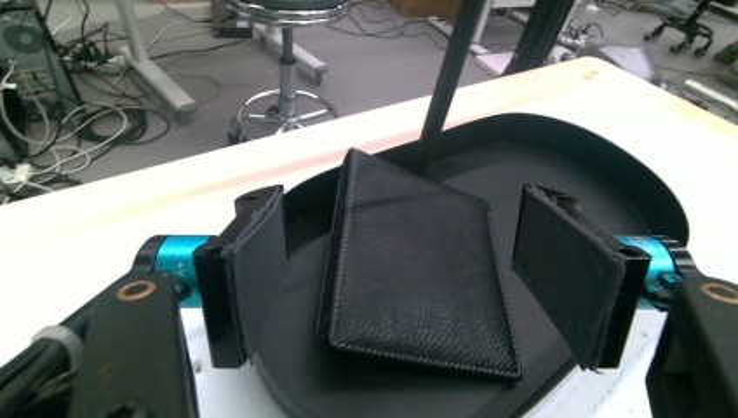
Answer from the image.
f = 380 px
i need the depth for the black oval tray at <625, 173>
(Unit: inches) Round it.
11 inches
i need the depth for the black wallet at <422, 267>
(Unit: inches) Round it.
7 inches
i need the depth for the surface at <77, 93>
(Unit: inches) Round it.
48 inches
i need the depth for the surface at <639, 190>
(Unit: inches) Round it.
11 inches
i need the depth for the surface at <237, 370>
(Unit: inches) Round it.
7 inches
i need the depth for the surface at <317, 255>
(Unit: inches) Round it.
9 inches
